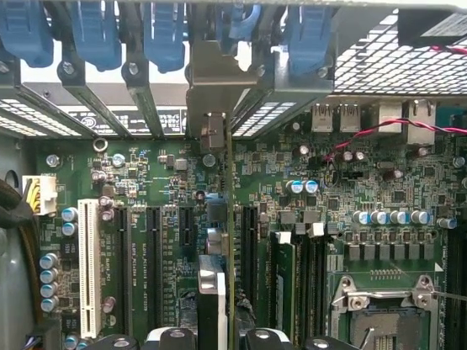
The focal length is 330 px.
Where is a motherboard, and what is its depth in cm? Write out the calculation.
Pixel: (338, 237)
Endpoints: (40, 223), (446, 253)
Span in pixels = √((446 - 40)² + (253 - 223)²) = 407 px
Physical span ≈ 27.3 cm
Depth = focal length × physical span / span in pixels = 330 × 27.3 / 407 = 22.1 cm
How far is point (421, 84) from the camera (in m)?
0.166
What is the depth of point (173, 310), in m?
0.218
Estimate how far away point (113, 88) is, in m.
0.213
